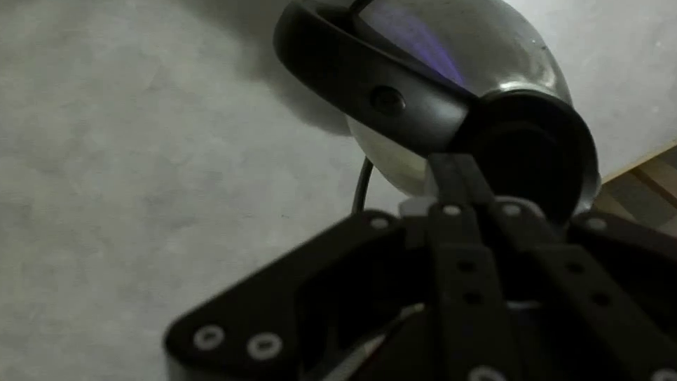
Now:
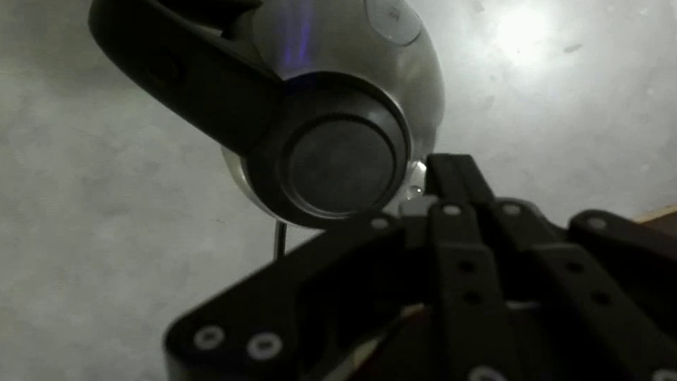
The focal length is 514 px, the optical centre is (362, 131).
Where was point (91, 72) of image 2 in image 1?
[145, 93]
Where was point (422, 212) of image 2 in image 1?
on the gripper
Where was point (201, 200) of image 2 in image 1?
[265, 199]
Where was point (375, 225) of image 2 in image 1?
on the gripper
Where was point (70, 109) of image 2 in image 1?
[126, 132]
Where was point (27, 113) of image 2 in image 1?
[81, 142]
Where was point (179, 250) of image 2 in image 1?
[246, 250]
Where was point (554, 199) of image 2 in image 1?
hidden
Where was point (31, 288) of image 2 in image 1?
[100, 311]
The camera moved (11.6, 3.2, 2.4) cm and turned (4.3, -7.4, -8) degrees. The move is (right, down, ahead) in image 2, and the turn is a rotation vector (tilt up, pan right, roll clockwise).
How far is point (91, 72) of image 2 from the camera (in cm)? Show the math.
Same point in image 1: (145, 93)
Lens distortion: small
With the camera's turn undone = (145, 93) rotated by (-4.3, 7.4, 8) degrees = (224, 108)
Shift in x = 224 - 91 = 133 px
Pixels from centre = 224 - 362 = -138 px
Depth = (focal length × move right - pixels from centre × move ahead) / shift = (514 × 11.6 - (-138) × 2.4) / 133 = (5962.4 - (-331.2)) / 133 = 6293.6 / 133 = 47.3 cm
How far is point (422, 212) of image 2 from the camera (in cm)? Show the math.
Same point in image 1: it moves with the camera, so can't triangulate
Depth ≈ 13.7 cm
